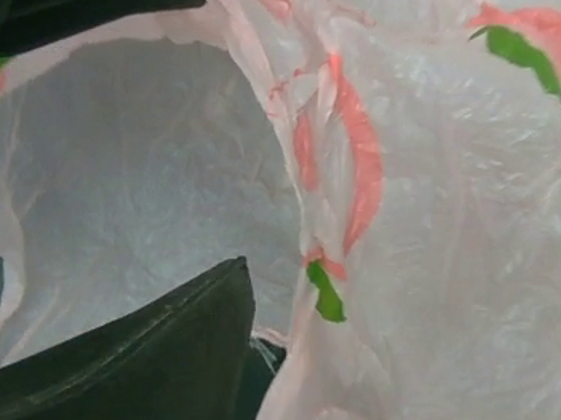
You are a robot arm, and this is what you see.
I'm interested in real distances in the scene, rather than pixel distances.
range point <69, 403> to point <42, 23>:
0.161 metres.
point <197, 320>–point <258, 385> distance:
0.328 metres.
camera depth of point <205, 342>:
0.125 metres.
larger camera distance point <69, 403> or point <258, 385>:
Point <258, 385>.
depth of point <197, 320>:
0.120 metres.
